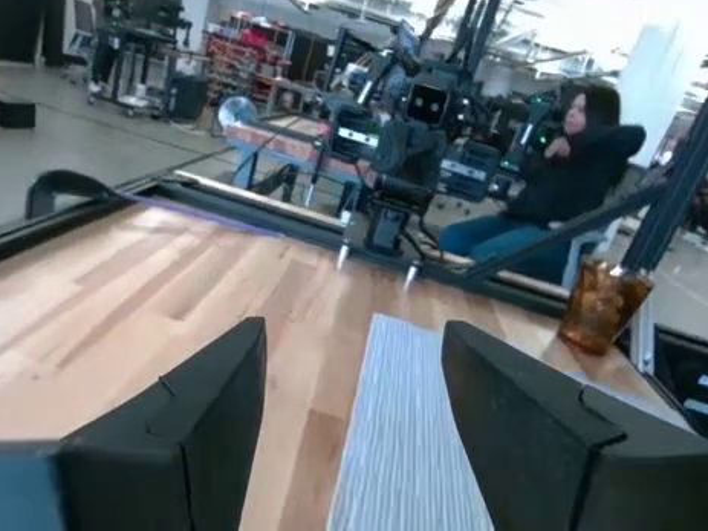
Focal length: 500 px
> Looking at the image, how far left or right of the fingertips is the grey placemat at [405, 482], in millimetres? Reply in plain English.
Estimate: 52 mm to the right.
> Give the along-axis distance from the fingertip plane to the grey placemat at [405, 482]. Answer in millimetres. Reply in plain English.
189 mm more.
> Homework: given the wrist camera view, must the robot's hand move up or down to point directly at the grey placemat at [405, 482]? Reply in plain English.
Shift down, then it points at the grey placemat at [405, 482].
